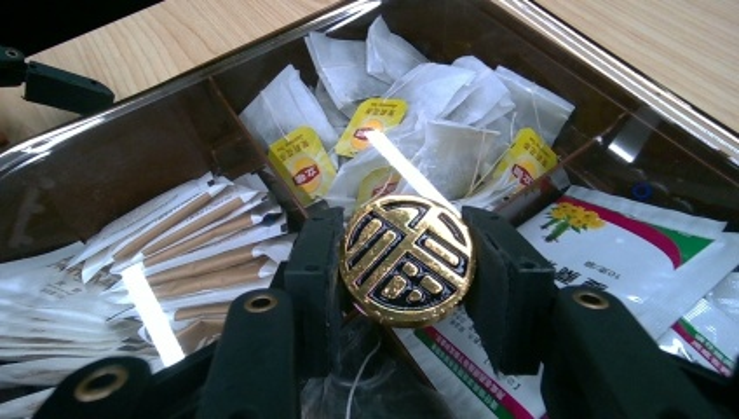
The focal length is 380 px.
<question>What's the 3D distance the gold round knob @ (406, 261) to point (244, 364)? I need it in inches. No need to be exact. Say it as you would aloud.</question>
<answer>Two inches</answer>
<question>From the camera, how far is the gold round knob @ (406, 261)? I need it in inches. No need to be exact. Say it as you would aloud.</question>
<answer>Three inches</answer>
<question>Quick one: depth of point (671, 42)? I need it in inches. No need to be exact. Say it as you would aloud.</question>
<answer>Ten inches</answer>
